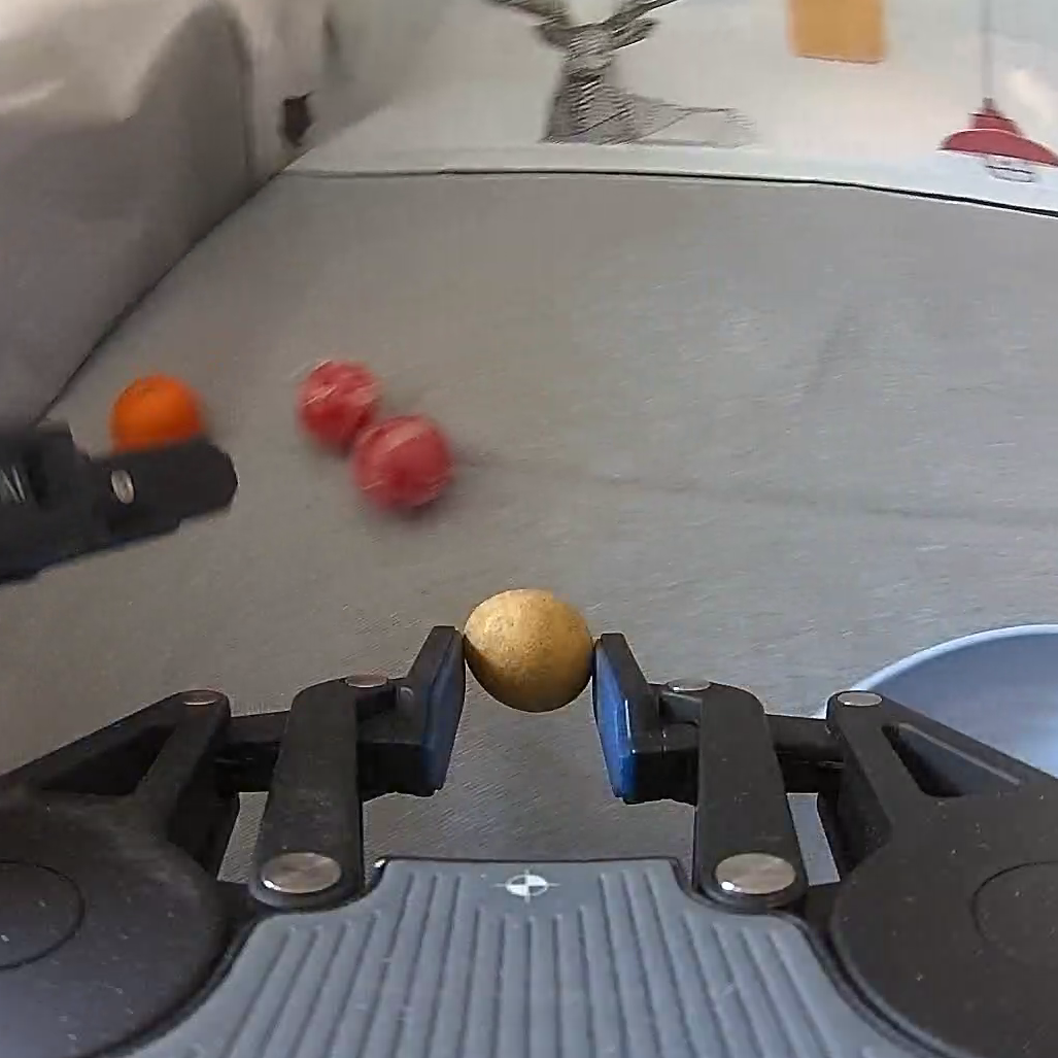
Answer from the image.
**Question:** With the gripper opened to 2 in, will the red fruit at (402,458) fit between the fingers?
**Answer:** yes

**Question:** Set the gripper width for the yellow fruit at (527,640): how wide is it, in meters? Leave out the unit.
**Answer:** 0.022

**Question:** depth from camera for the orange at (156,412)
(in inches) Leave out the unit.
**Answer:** 10.9

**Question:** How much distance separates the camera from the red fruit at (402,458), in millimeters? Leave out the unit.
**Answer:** 249

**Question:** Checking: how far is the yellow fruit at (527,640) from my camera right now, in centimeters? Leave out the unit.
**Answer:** 13.1

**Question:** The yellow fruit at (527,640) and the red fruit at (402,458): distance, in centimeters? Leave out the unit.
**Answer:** 12.9

